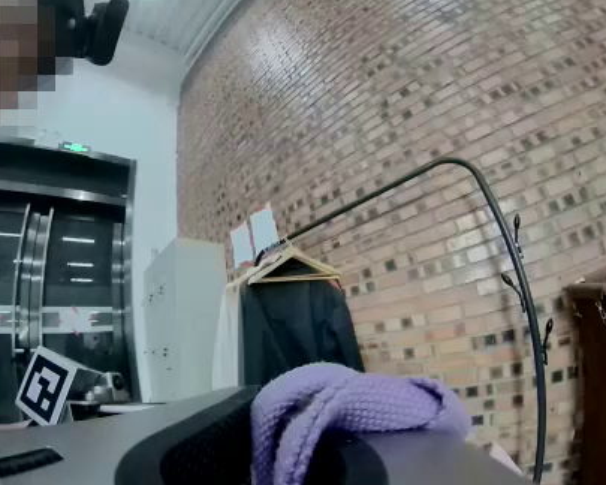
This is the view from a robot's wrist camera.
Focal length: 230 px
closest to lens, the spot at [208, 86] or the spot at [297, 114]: The spot at [297, 114]
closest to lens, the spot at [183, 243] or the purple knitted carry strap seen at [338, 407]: The purple knitted carry strap seen at [338, 407]
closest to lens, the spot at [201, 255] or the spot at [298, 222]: The spot at [298, 222]
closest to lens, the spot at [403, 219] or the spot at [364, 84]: The spot at [403, 219]
